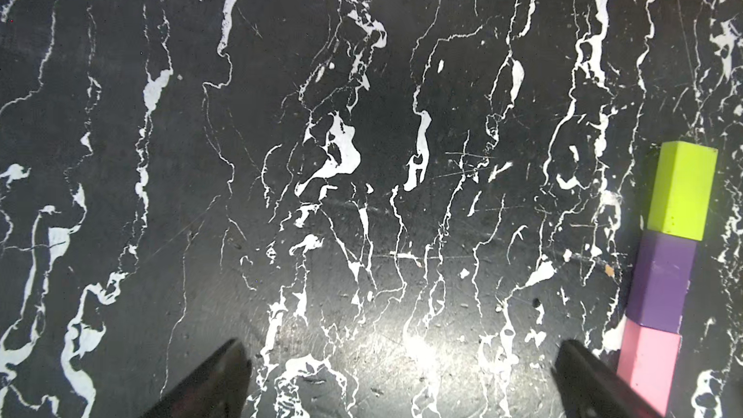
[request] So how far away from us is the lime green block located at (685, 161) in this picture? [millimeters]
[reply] approx. 220 millimeters
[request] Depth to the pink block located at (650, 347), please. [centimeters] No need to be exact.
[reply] approx. 22 centimeters
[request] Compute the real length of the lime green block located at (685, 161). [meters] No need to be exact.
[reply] approx. 0.06 meters
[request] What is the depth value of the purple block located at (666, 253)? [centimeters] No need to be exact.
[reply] approx. 22 centimeters
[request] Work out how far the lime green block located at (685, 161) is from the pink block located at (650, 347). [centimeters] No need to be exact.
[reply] approx. 12 centimeters
